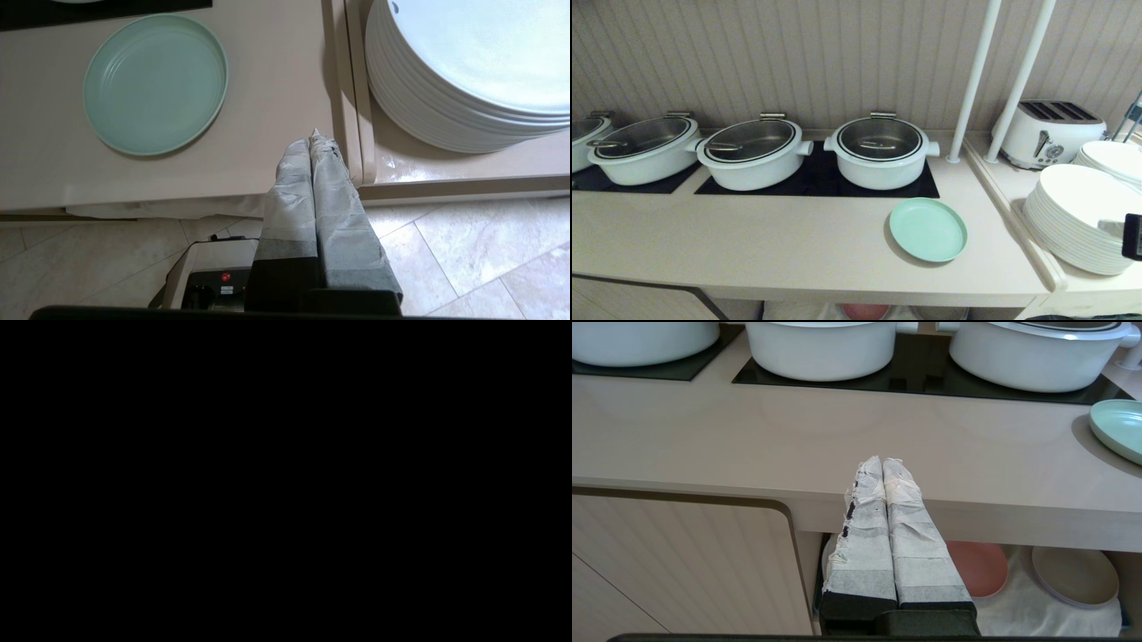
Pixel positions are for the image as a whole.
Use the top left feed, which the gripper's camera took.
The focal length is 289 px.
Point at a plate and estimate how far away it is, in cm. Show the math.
Pixel: (156, 82)
Opposite edges: (92, 127), (219, 43)
Apparent size = √((219 - 92)² + (127 - 43)²) = 152 px
Real size ≈ 18.5 cm
Depth = focal length × real size / apparent size = 289 × 18.5 / 152 = 35.2 cm
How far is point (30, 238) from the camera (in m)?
1.34
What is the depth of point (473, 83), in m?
0.20
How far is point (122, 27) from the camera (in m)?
0.37
